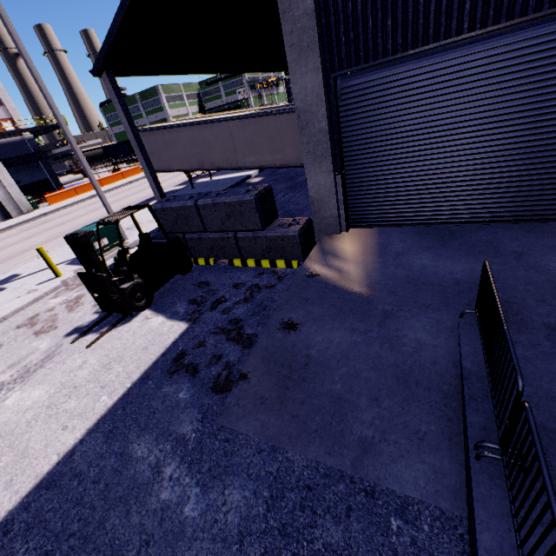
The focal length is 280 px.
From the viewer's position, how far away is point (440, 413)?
128 inches

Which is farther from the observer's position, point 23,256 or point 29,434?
point 23,256

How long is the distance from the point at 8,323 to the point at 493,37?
1317 centimetres

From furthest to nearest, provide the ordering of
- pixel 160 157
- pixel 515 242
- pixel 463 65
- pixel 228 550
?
pixel 160 157 → pixel 515 242 → pixel 463 65 → pixel 228 550

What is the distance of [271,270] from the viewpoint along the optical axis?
736 cm

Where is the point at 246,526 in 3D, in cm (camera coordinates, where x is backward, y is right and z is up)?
(-287, -33, -257)

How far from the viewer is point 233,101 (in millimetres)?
79812

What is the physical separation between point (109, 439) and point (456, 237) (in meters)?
7.38

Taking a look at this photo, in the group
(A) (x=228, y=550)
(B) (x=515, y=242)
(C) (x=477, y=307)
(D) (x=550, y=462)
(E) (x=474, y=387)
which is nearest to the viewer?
(D) (x=550, y=462)

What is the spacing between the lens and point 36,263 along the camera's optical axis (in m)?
12.3

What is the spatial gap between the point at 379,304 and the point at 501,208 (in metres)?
3.77

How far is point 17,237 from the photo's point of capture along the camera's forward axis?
1995 cm

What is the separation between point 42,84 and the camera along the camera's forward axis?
9.34 meters

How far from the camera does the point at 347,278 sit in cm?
559

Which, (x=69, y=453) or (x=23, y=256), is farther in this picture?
(x=23, y=256)

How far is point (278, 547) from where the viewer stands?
105 inches

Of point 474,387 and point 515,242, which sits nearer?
point 474,387

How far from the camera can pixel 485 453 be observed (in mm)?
2521

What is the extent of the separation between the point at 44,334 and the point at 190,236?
4.53 metres

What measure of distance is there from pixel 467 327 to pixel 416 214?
3.59 m

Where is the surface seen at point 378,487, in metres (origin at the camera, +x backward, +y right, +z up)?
(-2.91, 1.05, -2.19)

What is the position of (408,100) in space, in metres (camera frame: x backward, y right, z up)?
(-5.55, 2.61, 3.55)

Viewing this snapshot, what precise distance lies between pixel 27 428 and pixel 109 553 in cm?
296
